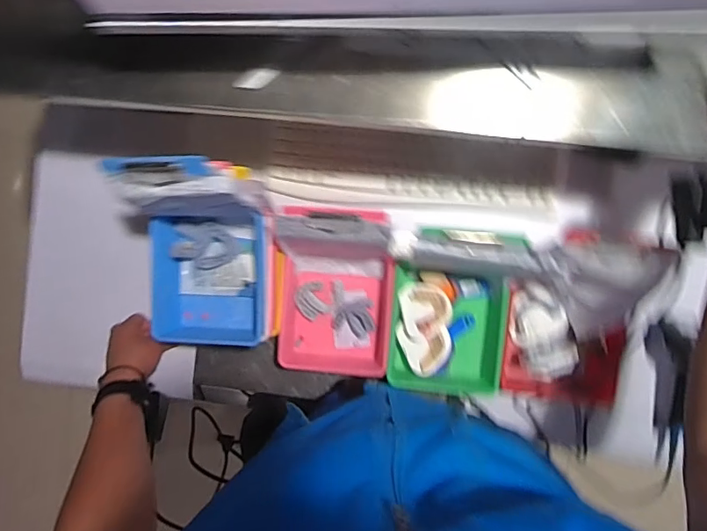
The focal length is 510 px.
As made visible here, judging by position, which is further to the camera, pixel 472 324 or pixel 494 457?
pixel 472 324

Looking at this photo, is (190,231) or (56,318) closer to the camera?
(190,231)

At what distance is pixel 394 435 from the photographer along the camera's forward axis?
1.442 ft

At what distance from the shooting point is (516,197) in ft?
2.383

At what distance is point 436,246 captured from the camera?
1.922ft

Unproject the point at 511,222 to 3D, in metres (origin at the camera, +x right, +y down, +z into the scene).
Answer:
(0.232, -0.063, 0.758)

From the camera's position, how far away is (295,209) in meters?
0.582

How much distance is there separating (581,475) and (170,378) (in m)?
0.692

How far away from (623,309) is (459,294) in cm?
20.5

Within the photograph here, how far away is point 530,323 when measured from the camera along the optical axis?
0.728 meters

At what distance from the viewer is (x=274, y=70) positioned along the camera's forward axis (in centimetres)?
52.8

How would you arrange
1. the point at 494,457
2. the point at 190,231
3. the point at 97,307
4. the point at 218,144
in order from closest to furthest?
the point at 494,457 → the point at 190,231 → the point at 218,144 → the point at 97,307

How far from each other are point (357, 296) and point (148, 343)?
0.300 metres

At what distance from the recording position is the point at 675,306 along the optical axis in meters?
0.674

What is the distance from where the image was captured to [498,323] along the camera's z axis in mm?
709

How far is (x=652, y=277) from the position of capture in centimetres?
58.8

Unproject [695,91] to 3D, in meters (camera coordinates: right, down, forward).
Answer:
(0.333, -0.169, 0.507)

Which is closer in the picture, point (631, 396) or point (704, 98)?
point (704, 98)

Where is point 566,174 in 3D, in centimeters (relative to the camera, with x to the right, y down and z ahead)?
(29.8, -12.8, 72.6)

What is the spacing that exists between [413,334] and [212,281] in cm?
28.8

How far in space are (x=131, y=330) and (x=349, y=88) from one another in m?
0.449

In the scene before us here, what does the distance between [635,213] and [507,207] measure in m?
0.177

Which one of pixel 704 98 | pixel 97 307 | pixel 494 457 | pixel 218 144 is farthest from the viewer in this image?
pixel 97 307
